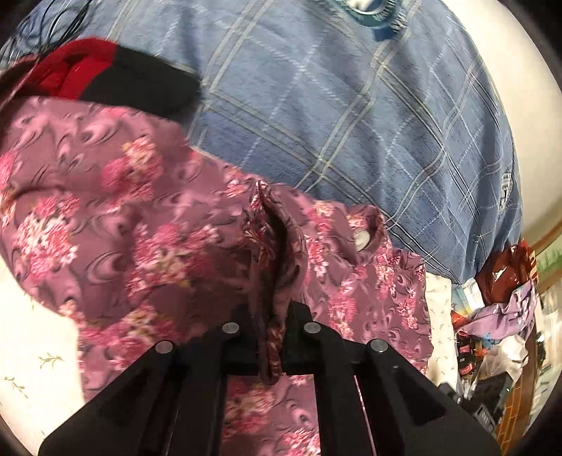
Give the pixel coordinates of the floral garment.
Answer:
(148,225)

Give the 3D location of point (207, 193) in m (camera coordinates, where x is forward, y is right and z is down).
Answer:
(0.207, -0.066, -0.039)

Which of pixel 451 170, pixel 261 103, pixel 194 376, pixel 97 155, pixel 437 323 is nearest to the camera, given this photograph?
pixel 194 376

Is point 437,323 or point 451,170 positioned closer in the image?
point 451,170

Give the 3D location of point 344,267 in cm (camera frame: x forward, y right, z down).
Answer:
(23.7, 8.0, 4.0)

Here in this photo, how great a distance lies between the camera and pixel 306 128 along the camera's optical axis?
0.219 metres

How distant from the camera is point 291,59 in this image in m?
0.167

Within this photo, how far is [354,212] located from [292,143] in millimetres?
121

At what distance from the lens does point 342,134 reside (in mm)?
227

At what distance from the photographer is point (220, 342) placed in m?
0.069

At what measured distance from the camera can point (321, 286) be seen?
205 millimetres

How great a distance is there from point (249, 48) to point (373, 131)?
17.0cm

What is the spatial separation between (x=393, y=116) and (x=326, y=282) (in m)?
0.214

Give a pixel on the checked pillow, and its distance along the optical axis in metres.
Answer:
(334, 105), 0.203 metres

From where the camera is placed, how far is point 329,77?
7.17 inches

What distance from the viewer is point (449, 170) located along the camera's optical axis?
0.257 metres

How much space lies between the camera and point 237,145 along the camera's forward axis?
225mm

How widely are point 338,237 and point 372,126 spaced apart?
14.2 centimetres

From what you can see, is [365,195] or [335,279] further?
[365,195]
